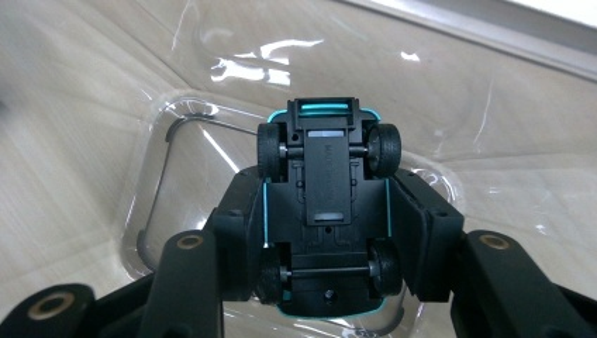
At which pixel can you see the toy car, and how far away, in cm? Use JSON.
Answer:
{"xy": [324, 211], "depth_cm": 9.3}

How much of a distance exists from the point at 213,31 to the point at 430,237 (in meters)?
0.174

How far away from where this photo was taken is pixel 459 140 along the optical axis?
0.625 ft

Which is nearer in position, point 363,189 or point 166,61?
point 363,189

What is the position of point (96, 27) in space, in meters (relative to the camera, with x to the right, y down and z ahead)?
(-0.125, -0.088, 0.188)

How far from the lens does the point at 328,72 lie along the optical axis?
18.8 cm

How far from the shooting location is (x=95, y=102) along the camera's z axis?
0.190 metres

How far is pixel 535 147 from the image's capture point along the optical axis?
0.191m

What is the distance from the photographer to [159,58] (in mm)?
188

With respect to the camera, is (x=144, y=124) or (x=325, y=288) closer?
(x=325, y=288)

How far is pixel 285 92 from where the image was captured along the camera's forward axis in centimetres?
18.8

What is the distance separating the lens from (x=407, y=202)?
83 millimetres

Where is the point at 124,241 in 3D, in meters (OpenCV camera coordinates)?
(-0.110, 0.046, 0.192)

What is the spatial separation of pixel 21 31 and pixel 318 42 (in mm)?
184

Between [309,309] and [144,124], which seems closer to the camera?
[309,309]

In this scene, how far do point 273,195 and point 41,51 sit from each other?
19.5 centimetres

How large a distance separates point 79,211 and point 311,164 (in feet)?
0.574

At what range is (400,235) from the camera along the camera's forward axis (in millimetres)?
88
